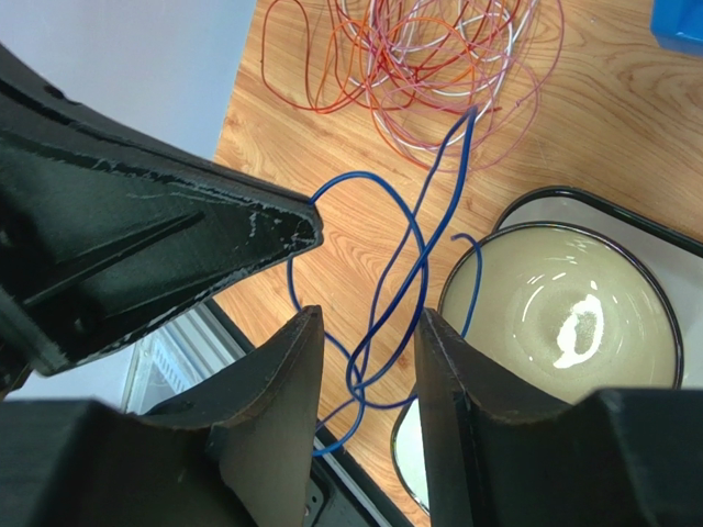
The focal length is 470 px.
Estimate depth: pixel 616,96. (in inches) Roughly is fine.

11 inches.

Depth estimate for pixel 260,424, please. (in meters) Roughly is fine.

0.07 meters.

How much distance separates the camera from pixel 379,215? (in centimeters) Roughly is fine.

41 centimeters.

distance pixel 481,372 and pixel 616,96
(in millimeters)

264 millimeters.

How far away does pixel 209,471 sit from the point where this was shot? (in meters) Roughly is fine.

0.05 meters.

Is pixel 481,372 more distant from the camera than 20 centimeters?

No.

